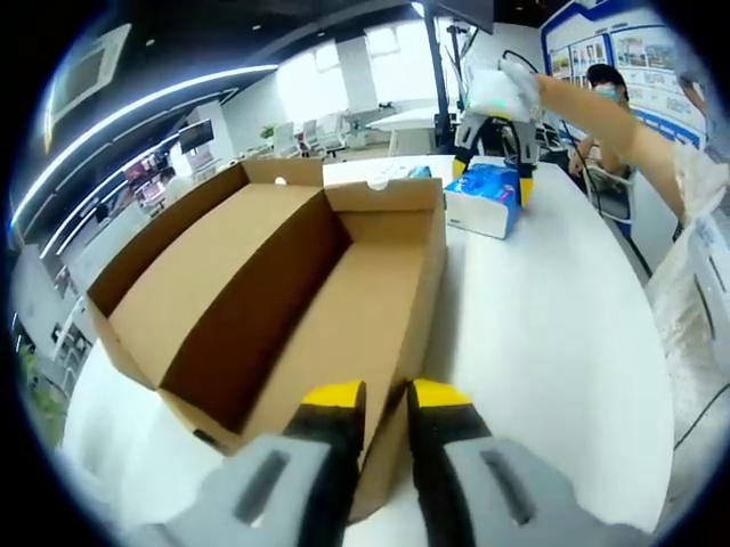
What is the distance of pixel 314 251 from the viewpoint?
27.8 centimetres

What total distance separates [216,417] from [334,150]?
4.129m

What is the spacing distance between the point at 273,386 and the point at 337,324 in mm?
88

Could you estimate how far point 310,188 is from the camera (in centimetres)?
28.9

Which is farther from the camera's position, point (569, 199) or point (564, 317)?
point (569, 199)

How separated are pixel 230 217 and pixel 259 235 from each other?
0.073 m

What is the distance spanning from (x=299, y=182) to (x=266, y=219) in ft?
0.286

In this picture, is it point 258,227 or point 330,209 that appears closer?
point 258,227

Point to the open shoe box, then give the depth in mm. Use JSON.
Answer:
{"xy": [285, 285], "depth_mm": 234}

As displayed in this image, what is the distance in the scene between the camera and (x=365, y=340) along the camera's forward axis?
0.696 feet

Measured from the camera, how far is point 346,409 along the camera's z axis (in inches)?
3.24

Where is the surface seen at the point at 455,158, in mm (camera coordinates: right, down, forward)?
(107, -170, 306)

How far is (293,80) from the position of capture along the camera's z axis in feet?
10.956

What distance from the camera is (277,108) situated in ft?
12.337

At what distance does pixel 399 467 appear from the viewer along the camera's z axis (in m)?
0.123

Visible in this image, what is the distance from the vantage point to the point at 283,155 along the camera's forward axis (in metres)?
2.736

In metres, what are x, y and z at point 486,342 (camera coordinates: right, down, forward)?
(0.093, 0.058, 0.193)

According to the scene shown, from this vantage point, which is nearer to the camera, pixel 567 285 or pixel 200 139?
pixel 567 285
